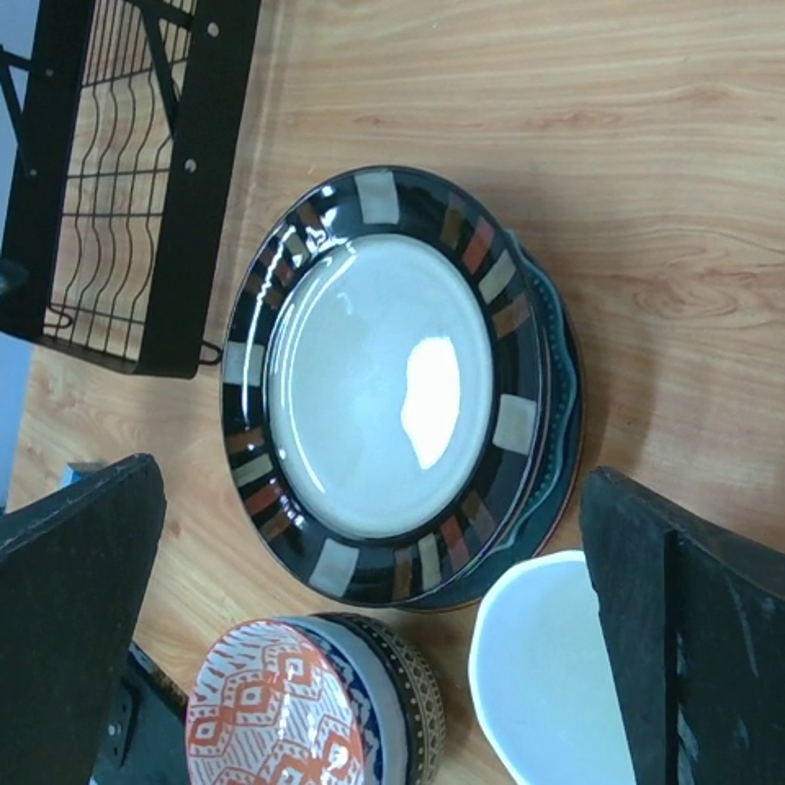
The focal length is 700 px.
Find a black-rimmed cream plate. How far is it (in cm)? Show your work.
Pixel: (381, 367)
Opposite edges: (383, 169), (383, 605)
Apparent size = 605 - 169 = 436 px
Actual size ≈ 21.7 cm
Distance = focal length · actual size / apparent size = 700 · 21.7 / 436 = 34.8 cm
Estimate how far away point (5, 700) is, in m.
0.090
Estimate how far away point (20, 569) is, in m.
0.093
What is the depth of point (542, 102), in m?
0.370
